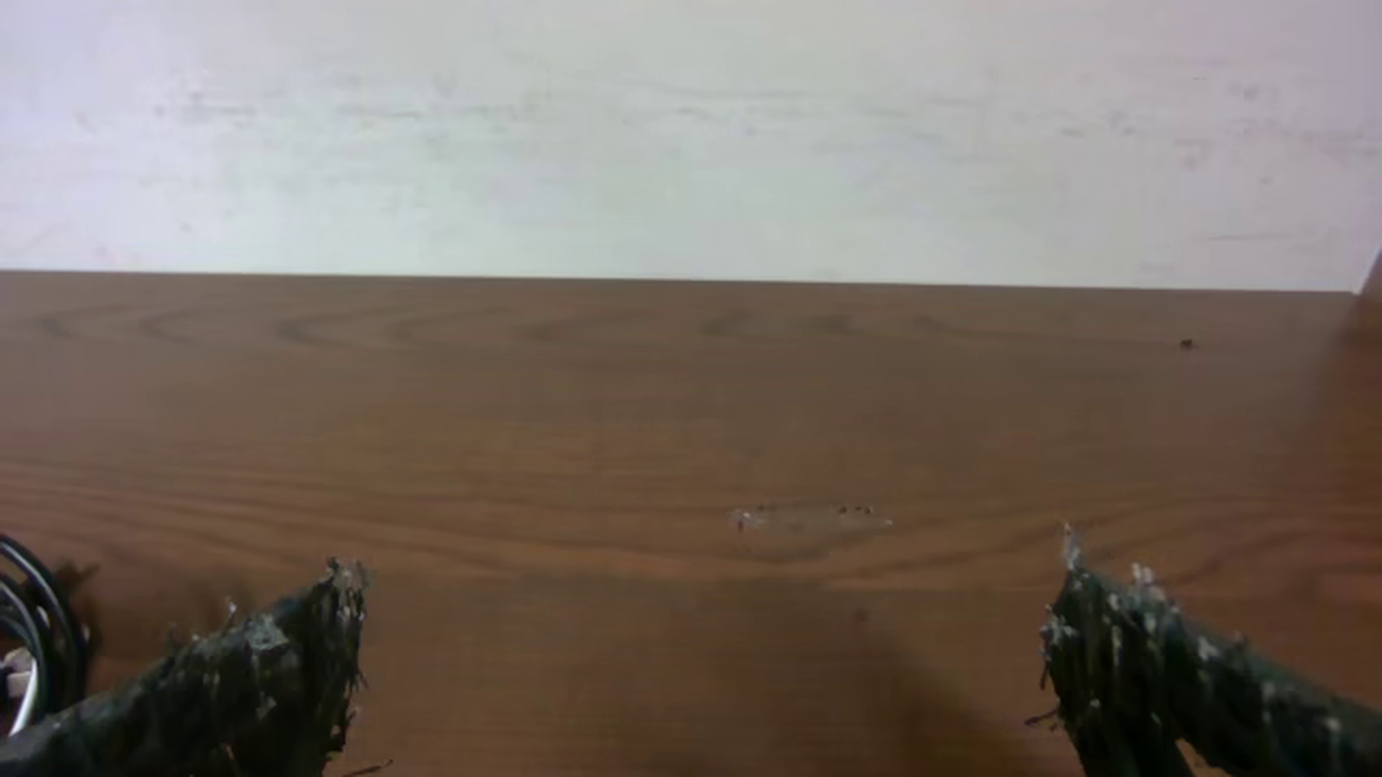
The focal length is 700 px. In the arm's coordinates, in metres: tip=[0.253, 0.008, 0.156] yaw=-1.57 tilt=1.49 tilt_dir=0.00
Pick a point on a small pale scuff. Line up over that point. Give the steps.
Small pale scuff: pixel (810, 519)
Going straight down, the gripper lands: below the picture
Error right in the picture ~ 0.060 m
Error up in the picture ~ 0.214 m
Picture right, in the arm's axes = (cos(yaw), sin(yaw)) = (cos(-1.57), sin(-1.57)) = (0.001, -1.000)
Picture up, in the arm's axes = (-sin(yaw), cos(yaw)) = (1.000, 0.001)
Move = error right * picture right + error up * picture up = 0.060 * (0.001, -1.000) + 0.214 * (1.000, 0.001) = (0.214, -0.060) m
New position = tip + move = (0.253, 0.008) + (0.214, -0.060) = (0.467, -0.052) m
Distance to move = sqrt(0.214**2 + (-0.060)**2) = 0.222 m
Already lined up (within 0.02 m)? 0.222 >= 0.02, so no
